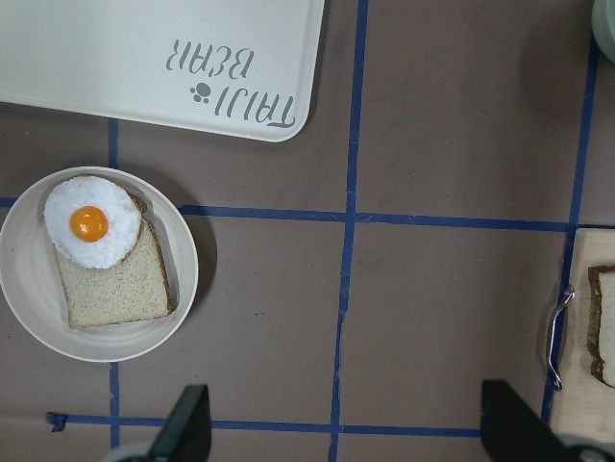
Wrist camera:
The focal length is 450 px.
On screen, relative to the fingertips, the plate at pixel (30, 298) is higher.
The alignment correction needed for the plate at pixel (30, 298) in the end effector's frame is 29.9 centimeters left and 4.4 centimeters down.
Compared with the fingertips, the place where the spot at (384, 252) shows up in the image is higher.
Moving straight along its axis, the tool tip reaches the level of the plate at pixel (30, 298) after 29.2 centimeters.
